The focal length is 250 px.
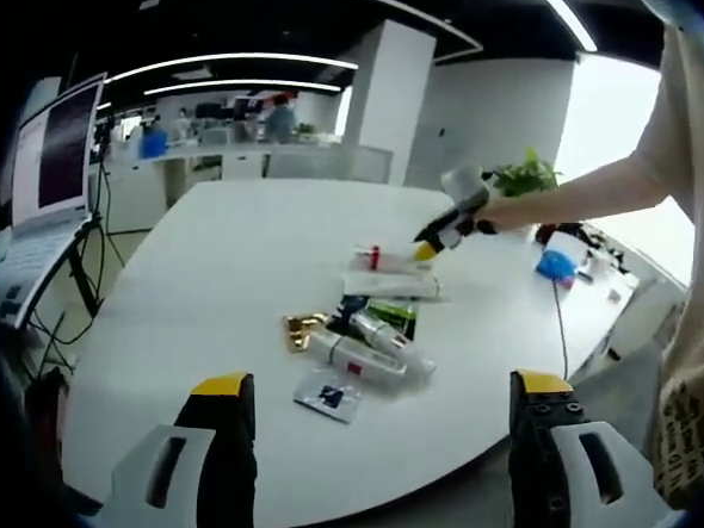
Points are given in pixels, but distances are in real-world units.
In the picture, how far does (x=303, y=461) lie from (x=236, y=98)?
5358 mm

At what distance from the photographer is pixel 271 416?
20.8cm

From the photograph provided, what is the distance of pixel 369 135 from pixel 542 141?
1862 millimetres

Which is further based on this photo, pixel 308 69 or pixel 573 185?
pixel 308 69

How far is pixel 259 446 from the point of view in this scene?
0.176 metres

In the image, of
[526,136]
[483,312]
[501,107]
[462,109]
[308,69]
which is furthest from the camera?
[308,69]

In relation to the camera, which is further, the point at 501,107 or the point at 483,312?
the point at 501,107

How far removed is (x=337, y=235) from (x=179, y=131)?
503.9cm

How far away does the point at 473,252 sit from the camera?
25.12 inches

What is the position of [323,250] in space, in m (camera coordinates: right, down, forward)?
(-0.058, -0.027, 0.525)

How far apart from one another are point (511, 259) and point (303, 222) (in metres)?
0.607

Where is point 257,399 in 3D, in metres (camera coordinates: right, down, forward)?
(-0.101, 0.138, 0.221)

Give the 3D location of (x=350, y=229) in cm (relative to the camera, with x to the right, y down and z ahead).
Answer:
(-0.5, -8.9, 64.8)

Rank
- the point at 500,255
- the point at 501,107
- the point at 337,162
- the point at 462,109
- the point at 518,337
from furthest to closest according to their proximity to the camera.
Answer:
the point at 462,109
the point at 501,107
the point at 337,162
the point at 500,255
the point at 518,337

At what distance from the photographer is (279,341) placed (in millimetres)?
298

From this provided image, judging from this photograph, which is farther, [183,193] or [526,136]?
[183,193]

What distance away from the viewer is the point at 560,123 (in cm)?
149.7

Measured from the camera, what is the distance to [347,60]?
3539 mm

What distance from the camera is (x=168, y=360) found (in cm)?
23.0

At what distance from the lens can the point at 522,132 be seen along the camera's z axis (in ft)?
6.269

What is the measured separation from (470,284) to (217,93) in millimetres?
6026

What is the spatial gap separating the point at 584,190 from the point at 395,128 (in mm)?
2745

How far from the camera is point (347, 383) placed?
257 mm
